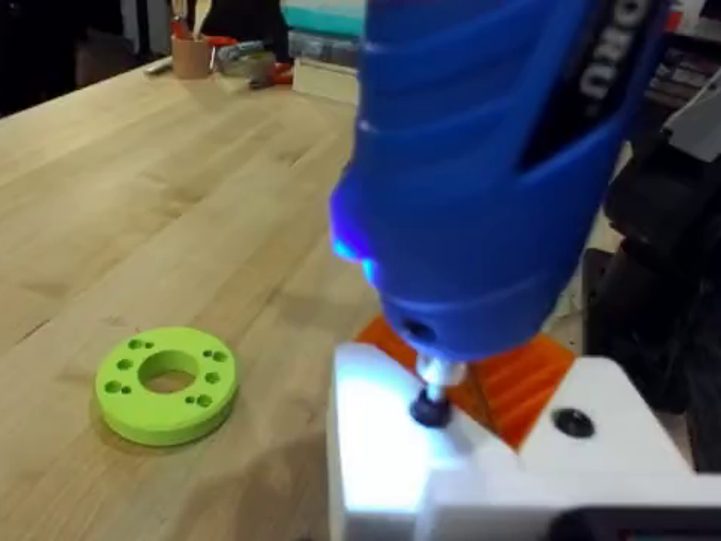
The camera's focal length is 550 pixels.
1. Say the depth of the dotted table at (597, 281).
I can't spot any dotted table.
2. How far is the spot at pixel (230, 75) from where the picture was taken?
Maybe 83.7 centimeters.
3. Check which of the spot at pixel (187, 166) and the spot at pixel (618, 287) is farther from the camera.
It would be the spot at pixel (187, 166).
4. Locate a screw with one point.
(431, 406)
